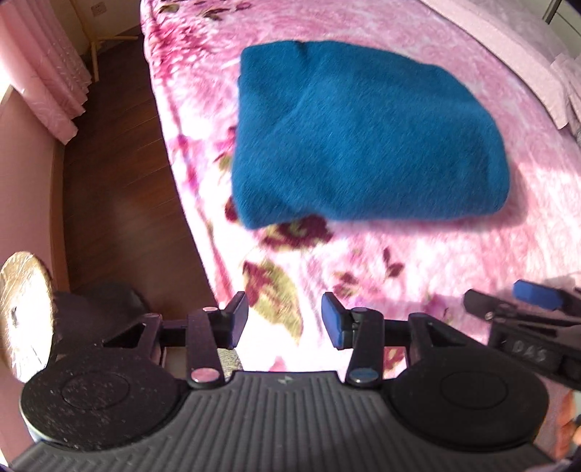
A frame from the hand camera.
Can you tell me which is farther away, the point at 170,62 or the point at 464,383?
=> point at 170,62
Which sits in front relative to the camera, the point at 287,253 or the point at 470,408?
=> point at 470,408
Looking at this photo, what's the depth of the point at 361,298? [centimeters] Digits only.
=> 23
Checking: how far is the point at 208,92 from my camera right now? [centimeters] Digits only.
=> 30
